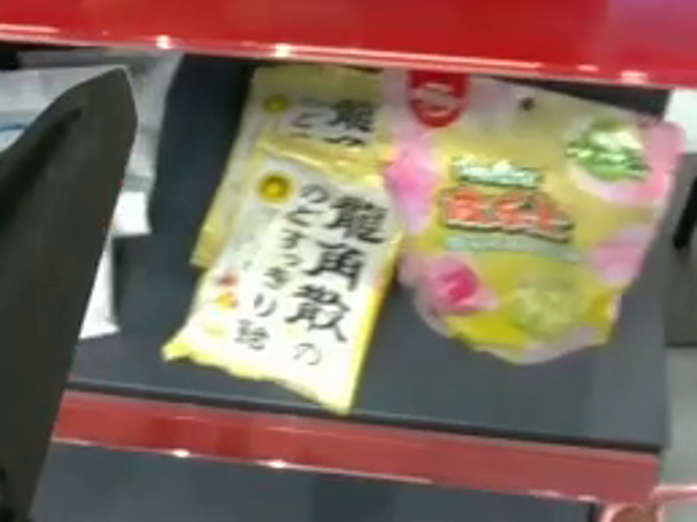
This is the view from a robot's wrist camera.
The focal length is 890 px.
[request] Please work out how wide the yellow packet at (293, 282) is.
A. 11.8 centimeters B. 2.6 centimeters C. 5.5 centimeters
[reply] A.
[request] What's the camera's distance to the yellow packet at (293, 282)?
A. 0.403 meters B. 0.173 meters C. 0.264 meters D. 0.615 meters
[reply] D.
